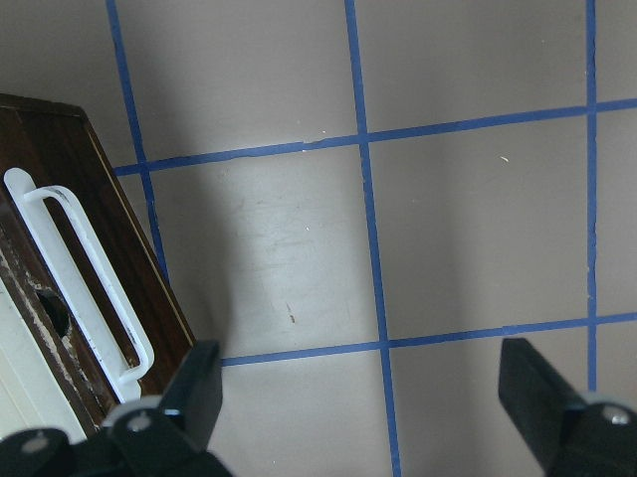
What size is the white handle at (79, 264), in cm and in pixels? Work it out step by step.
Physical span: about 16.5 cm
Edges: (39, 187), (138, 378)
Span in the image = sqrt((138 - 39)^2 + (378 - 187)^2) = 215 px
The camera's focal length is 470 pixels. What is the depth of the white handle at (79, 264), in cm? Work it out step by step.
Distance = focal length * physical span / span in the image = 470 * 16.5 / 215 = 36.1 cm
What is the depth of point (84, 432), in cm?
32.9
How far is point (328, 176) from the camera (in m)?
0.504
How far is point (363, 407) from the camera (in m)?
0.562
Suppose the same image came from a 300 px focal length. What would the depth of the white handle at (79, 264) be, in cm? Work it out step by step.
Distance = focal length * physical span / span in the image = 300 * 16.5 / 215 = 23.0 cm
